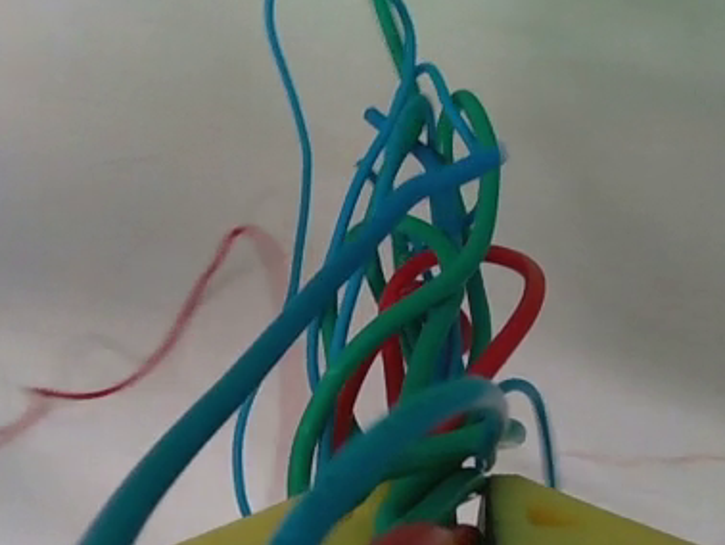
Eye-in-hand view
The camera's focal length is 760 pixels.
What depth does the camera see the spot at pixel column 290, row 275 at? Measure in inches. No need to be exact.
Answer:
8 in
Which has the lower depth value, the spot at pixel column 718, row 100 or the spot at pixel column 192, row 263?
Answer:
the spot at pixel column 718, row 100
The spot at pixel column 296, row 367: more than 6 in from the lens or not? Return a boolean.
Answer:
true
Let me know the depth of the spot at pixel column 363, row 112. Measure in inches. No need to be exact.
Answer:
8 in
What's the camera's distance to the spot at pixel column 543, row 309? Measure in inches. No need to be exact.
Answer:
7 in
